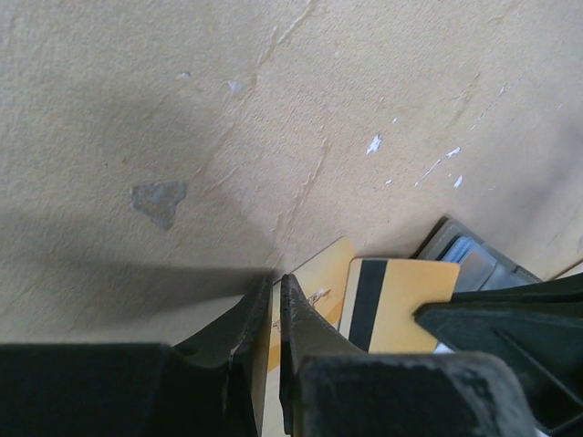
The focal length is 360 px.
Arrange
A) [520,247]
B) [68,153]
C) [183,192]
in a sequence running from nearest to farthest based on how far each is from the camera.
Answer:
[68,153], [183,192], [520,247]

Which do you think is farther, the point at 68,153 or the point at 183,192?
the point at 183,192

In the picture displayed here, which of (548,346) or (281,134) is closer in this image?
(281,134)

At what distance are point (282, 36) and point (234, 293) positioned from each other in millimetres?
96

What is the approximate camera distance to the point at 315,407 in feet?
0.10

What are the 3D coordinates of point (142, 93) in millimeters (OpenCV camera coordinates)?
(-39, -33, 93)

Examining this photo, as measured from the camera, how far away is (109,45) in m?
0.09

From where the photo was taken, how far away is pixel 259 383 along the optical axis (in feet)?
0.35

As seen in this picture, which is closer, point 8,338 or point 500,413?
point 500,413

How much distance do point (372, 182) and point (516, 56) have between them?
0.09 m

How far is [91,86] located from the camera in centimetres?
8.7

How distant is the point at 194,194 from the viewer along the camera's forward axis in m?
0.12

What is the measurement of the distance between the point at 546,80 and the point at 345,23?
13.5 cm

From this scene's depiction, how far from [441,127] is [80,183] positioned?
0.14 meters

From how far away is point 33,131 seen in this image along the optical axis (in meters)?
0.09

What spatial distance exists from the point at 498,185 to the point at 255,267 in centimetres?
15.9

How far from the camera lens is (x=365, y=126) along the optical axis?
0.447ft

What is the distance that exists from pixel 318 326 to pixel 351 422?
0.06 metres

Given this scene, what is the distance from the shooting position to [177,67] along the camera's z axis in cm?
9.4

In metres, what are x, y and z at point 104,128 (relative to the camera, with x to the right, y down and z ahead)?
(-0.049, -0.024, 0.093)

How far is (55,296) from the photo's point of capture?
0.11 meters

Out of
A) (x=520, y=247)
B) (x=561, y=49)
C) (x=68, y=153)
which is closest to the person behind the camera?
(x=68, y=153)

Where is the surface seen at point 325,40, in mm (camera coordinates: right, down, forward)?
(11, -56, 111)
